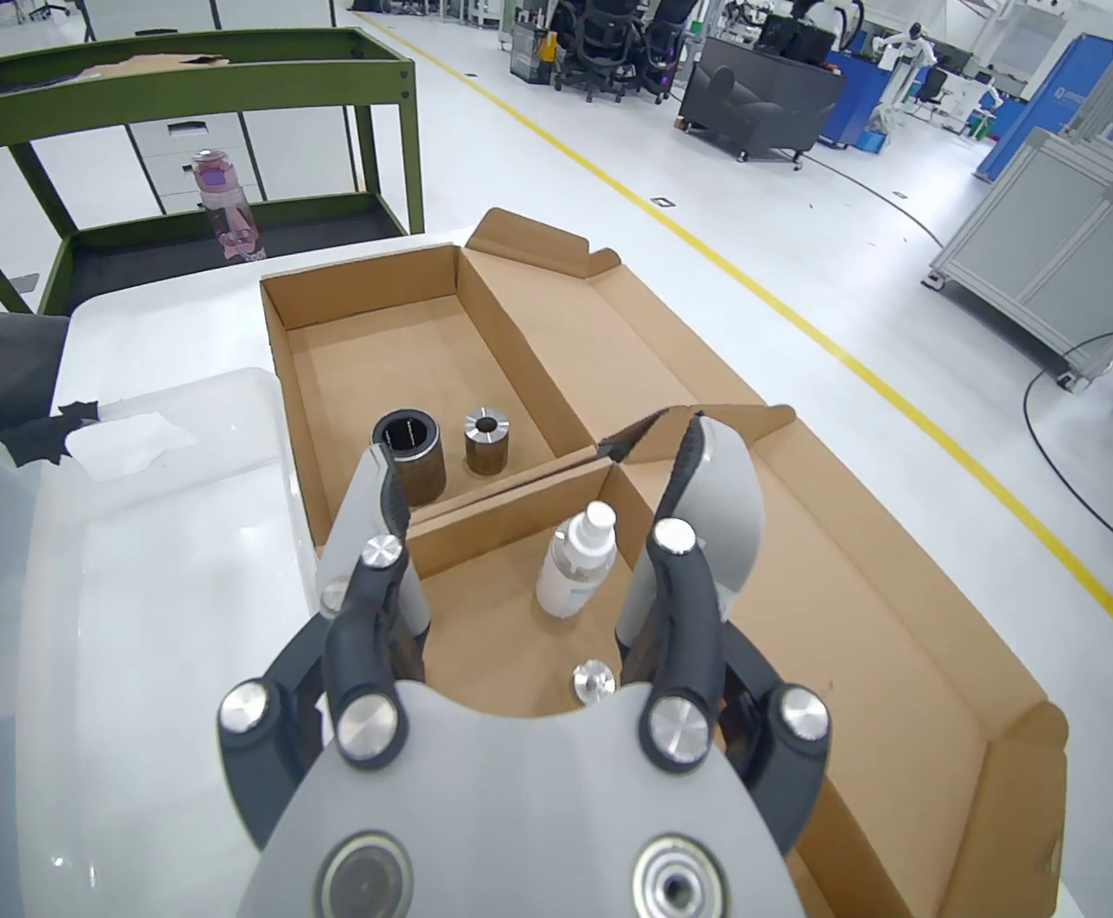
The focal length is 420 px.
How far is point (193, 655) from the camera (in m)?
0.274
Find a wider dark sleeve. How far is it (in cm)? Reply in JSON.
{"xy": [409, 453], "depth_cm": 30.3}
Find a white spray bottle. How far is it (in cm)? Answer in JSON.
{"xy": [574, 562], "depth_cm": 23.4}
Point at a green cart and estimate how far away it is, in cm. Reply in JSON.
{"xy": [217, 52], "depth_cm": 66.7}
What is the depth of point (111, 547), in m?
0.306
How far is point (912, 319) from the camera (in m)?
1.900
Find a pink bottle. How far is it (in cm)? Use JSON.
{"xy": [221, 205], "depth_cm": 71.2}
